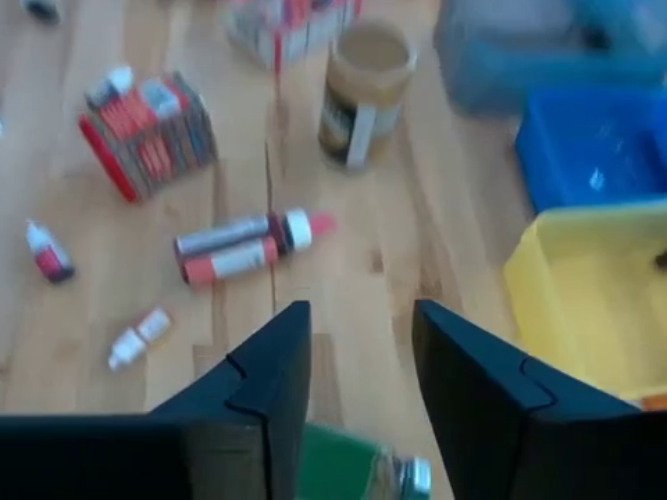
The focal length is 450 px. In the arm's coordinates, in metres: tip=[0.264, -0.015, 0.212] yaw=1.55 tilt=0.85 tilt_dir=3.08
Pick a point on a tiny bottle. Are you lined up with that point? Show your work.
Tiny bottle: pixel (141, 335)
Going straight down, the gripper lands at: (326, 427)
Error right in the picture: about -0.124 m
Error up in the picture: about 0.053 m
Picture right, in the arm's axes = (cos(yaw), sin(yaw)) = (cos(1.55), sin(1.55)) = (0.021, 1.000)
Picture up, in the arm's axes = (-sin(yaw), cos(yaw)) = (-1.000, 0.021)
Move = error right * picture right + error up * picture up = -0.124 * (0.021, 1.000) + 0.053 * (-1.000, 0.021) = (-0.056, -0.123) m
New position = tip + move = (0.264, -0.015) + (-0.056, -0.123) = (0.208, -0.138) m
Distance to move = sqrt((-0.056)^2 + (-0.123)^2) = 0.135 m
Lined up (within 0.02 m)? 0.135 >= 0.02, so no
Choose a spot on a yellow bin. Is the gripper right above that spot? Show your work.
Yellow bin: pixel (651, 332)
Going straight down, the gripper lands at: (326, 427)
Error right in the picture: about 0.257 m
Error up in the picture: about 0.072 m
Picture right, in the arm's axes = (cos(yaw), sin(yaw)) = (cos(1.55), sin(1.55)) = (0.021, 1.000)
Picture up, in the arm's axes = (-sin(yaw), cos(yaw)) = (-1.000, 0.021)
Move = error right * picture right + error up * picture up = 0.257 * (0.021, 1.000) + 0.072 * (-1.000, 0.021) = (-0.067, 0.259) m
New position = tip + move = (0.264, -0.015) + (-0.067, 0.259) = (0.197, 0.244) m
Distance to move = sqrt((-0.067)^2 + 0.259^2) = 0.268 m
Lined up (within 0.02 m)? 0.268 >= 0.02, so no
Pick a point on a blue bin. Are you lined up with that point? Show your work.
Blue bin: pixel (616, 145)
Going straight down, the gripper lands at: (326, 427)
Error right in the picture: about 0.277 m
Error up in the picture: about 0.255 m
Picture right, in the arm's axes = (cos(yaw), sin(yaw)) = (cos(1.55), sin(1.55)) = (0.021, 1.000)
Picture up, in the arm's axes = (-sin(yaw), cos(yaw)) = (-1.000, 0.021)
Move = error right * picture right + error up * picture up = 0.277 * (0.021, 1.000) + 0.255 * (-1.000, 0.021) = (-0.249, 0.282) m
New position = tip + move = (0.264, -0.015) + (-0.249, 0.282) = (0.015, 0.267) m
Distance to move = sqrt((-0.249)^2 + 0.282^2) = 0.376 m
Lined up (within 0.02 m)? 0.376 >= 0.02, so no
